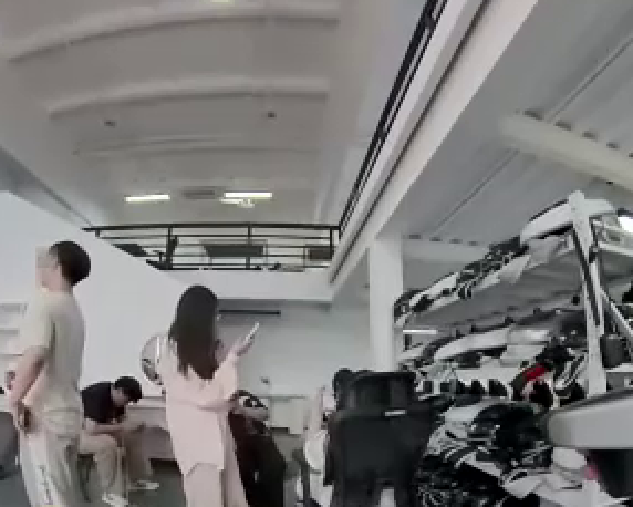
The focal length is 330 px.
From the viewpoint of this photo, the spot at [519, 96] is 167 centimeters away.
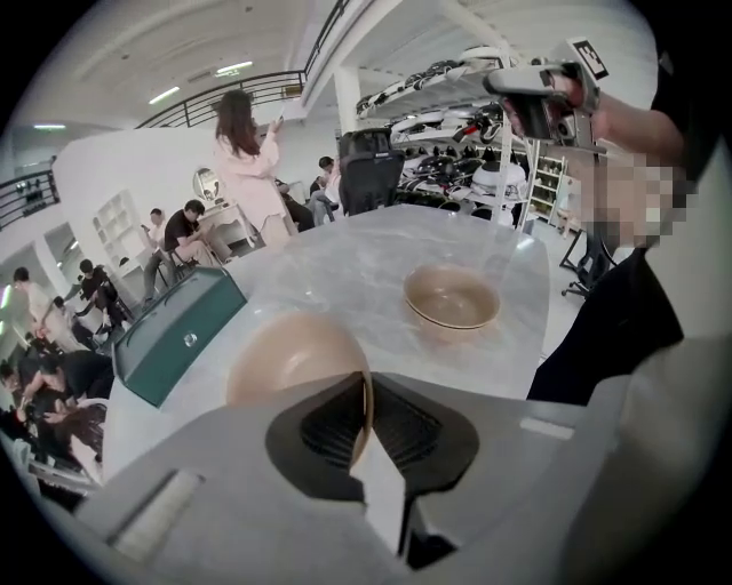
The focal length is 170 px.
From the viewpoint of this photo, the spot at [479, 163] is 106 centimeters away.
